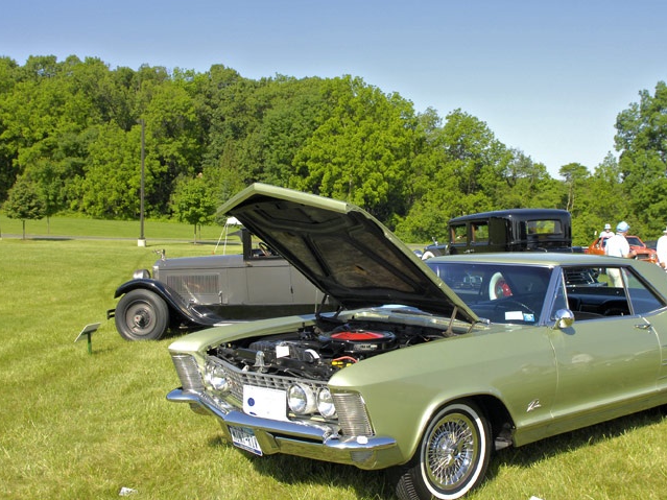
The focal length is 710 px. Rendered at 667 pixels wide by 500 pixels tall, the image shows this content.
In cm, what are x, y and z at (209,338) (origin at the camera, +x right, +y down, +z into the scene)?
(-84, 60, 489)

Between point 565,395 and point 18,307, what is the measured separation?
40.9 ft

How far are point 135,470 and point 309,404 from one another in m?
1.58

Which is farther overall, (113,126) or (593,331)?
(113,126)

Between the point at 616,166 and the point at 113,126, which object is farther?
the point at 113,126

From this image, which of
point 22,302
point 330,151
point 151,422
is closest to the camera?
point 151,422

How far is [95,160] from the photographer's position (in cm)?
6701

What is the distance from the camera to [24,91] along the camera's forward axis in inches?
2932

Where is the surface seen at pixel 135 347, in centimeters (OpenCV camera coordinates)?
(-258, 126, 947)

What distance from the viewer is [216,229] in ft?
191

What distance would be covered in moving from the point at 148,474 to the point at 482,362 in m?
2.30

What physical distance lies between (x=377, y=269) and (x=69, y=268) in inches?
746

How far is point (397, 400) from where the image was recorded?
146 inches

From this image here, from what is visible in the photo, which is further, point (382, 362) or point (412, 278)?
point (412, 278)

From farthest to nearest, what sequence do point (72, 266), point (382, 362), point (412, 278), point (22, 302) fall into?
point (72, 266) → point (22, 302) → point (412, 278) → point (382, 362)

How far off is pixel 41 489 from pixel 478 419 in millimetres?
2698

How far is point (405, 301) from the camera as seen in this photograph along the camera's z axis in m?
5.02

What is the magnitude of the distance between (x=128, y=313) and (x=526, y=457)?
685 cm

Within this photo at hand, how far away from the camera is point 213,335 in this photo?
4.97 metres

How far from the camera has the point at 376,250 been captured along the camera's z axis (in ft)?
15.2

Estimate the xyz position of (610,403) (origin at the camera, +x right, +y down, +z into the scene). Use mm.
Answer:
(1873, 1038, 4757)

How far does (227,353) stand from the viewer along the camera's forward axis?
4.76m

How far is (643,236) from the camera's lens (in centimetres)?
4131
